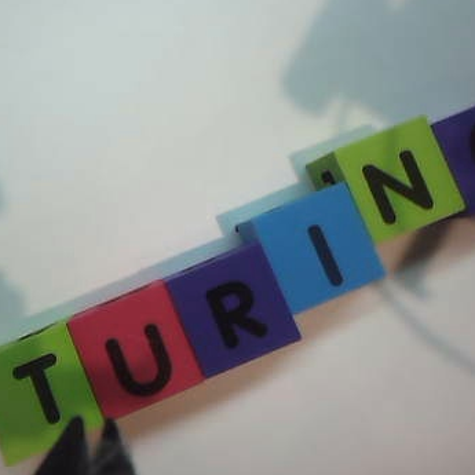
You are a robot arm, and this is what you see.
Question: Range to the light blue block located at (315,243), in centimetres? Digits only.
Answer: 30.3

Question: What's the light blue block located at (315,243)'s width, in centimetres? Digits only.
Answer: 5.0

